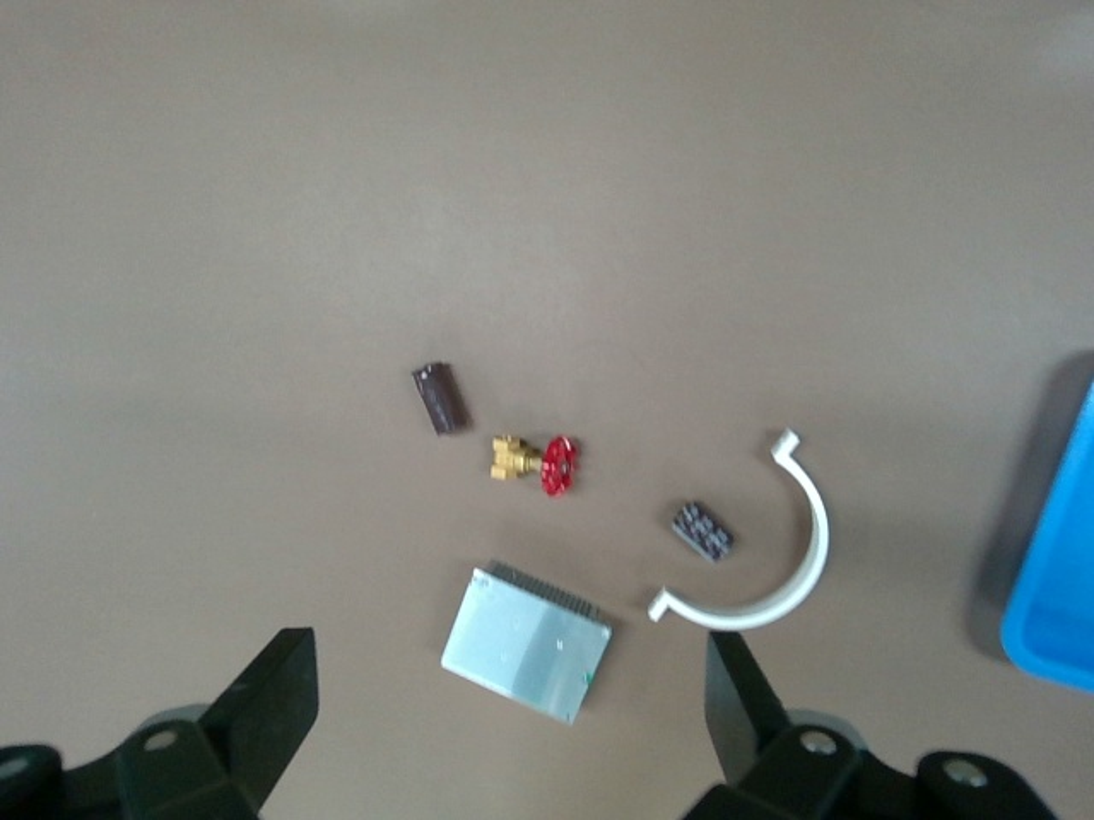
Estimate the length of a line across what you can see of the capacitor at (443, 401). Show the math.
Actual size: about 6.4 cm
Opposite edges: (428, 364), (456, 433)
Apparent size = sqrt((456 - 428)^2 + (433 - 364)^2) = 74 px
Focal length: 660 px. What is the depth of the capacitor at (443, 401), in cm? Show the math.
Depth = focal length * actual size / apparent size = 660 * 6.4 / 74 = 57.1 cm
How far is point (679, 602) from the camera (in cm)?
56.8
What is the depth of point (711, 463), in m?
0.571
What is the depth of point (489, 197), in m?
0.575
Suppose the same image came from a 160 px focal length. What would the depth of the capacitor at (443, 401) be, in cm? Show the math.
Depth = focal length * actual size / apparent size = 160 * 6.4 / 74 = 13.8 cm
